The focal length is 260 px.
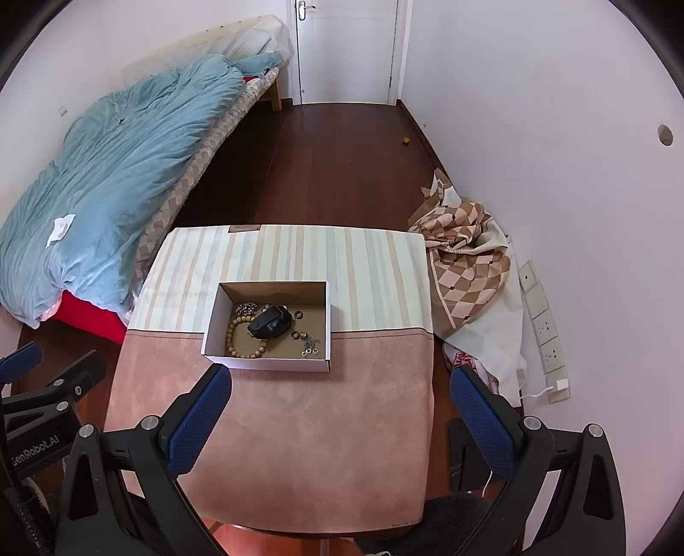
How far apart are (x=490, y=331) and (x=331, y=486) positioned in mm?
645

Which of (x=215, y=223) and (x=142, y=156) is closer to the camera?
(x=142, y=156)

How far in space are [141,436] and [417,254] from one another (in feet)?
1.72

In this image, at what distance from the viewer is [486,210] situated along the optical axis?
36.56 inches

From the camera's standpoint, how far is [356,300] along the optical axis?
1.494 ft

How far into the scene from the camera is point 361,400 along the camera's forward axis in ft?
1.21

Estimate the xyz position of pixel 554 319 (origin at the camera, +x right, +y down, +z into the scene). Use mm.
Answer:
(616, 82, 568)

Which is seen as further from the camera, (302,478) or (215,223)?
(215,223)

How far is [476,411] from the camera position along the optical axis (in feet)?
0.27

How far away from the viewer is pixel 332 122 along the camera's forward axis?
1735 millimetres

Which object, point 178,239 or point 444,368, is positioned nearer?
point 178,239

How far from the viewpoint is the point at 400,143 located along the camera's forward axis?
62.36 inches

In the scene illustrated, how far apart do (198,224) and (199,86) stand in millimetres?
751

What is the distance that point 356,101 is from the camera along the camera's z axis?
1956 millimetres

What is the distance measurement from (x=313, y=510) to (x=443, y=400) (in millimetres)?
618

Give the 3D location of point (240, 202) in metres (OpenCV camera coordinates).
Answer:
(-0.516, -0.458, 1.242)

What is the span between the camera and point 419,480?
30.4 cm
